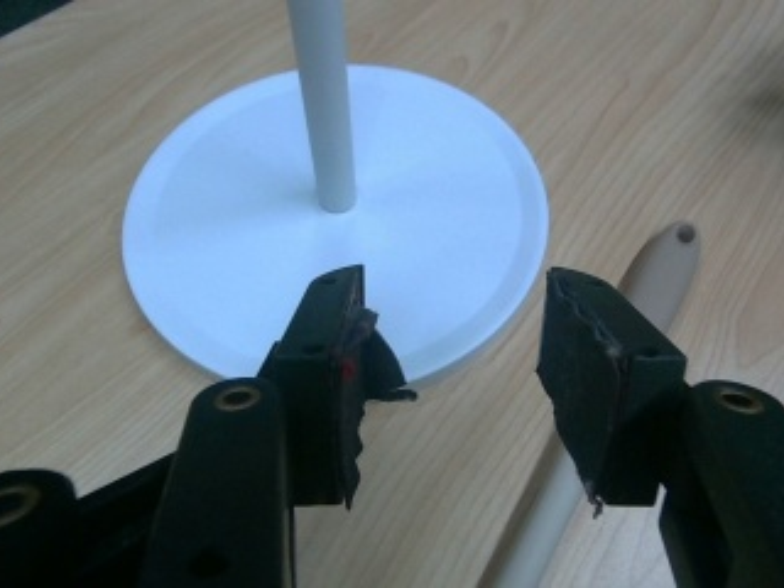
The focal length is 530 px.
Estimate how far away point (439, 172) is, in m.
0.28
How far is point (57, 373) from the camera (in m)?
0.23
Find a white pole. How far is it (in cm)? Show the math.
Location: (331, 113)
Edges: (305, 107), (346, 103)
Apparent span = √((346 - 305)² + (107 - 103)²) = 41 px
Physical span ≈ 1.7 cm
Depth = focal length × physical span / apparent span = 530 × 1.7 / 41 = 22.0 cm
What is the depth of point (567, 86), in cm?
33.1
